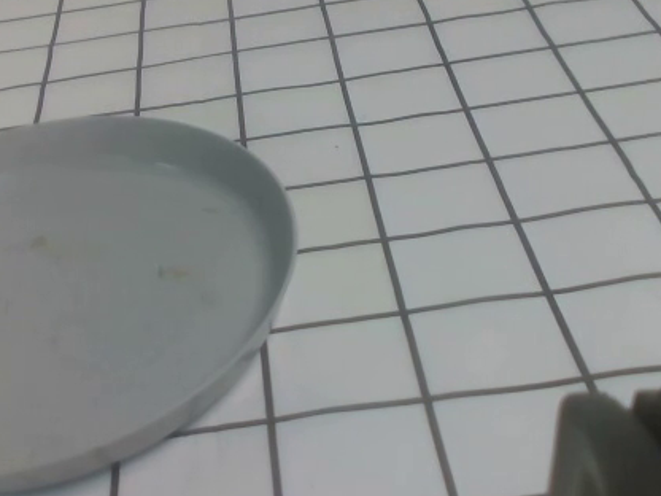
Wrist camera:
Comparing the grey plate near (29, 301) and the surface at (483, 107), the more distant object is the surface at (483, 107).
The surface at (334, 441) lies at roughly 29.1 centimeters from the camera.
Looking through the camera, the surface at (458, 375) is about 30.9 centimeters away.
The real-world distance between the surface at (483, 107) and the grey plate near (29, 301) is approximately 21.4 centimeters.
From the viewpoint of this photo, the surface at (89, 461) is 27.9 centimeters away.
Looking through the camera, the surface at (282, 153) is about 42.1 centimeters away.
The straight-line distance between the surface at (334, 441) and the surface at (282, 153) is 16.6 centimeters.
